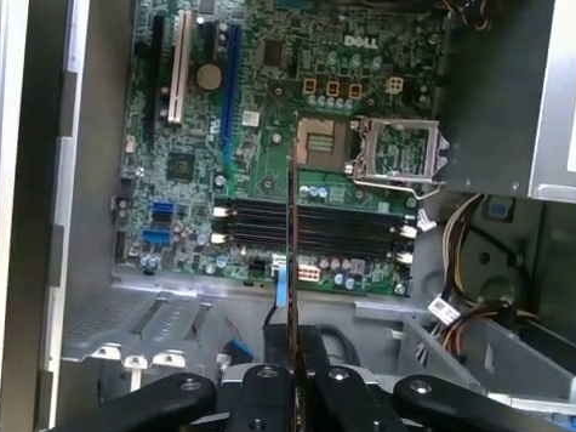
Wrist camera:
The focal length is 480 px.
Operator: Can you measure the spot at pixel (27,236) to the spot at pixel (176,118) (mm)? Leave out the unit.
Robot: 168
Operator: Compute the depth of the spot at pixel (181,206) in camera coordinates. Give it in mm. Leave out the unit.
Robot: 390
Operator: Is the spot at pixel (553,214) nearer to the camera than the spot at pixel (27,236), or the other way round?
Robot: spot at pixel (27,236)
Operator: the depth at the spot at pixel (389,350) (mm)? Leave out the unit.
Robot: 422
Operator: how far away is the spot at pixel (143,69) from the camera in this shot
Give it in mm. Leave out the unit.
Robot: 376
